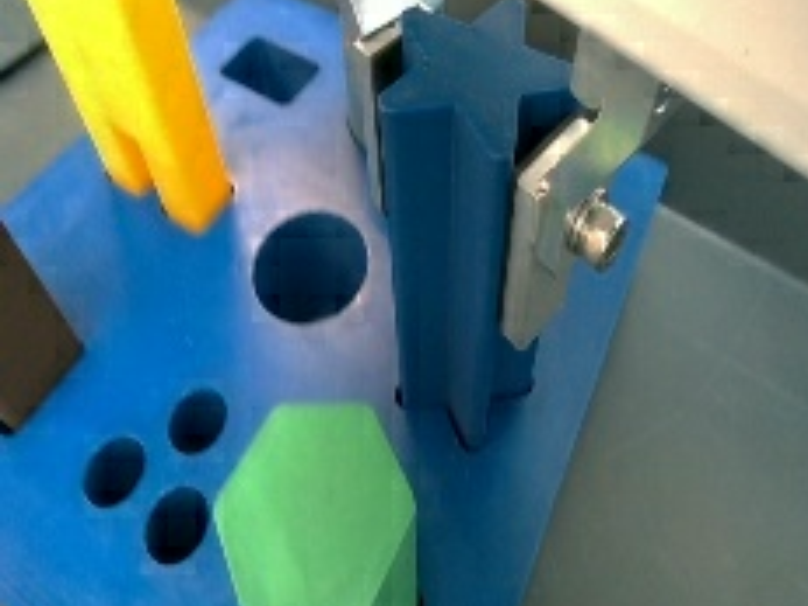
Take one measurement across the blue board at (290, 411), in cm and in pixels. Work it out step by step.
Real size ≈ 16.4 cm
Opposite edges: (86, 341), (552, 502)
Apparent size = √((552 - 86)² + (502 - 341)²) = 493 px
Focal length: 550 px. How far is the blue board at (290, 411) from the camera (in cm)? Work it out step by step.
Depth = focal length × real size / apparent size = 550 × 16.4 / 493 = 18.3 cm
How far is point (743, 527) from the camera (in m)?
0.215
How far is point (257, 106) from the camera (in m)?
0.247
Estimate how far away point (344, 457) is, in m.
0.116
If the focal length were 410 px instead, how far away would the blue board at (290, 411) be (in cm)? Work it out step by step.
Depth = focal length × real size / apparent size = 410 × 16.4 / 493 = 13.6 cm
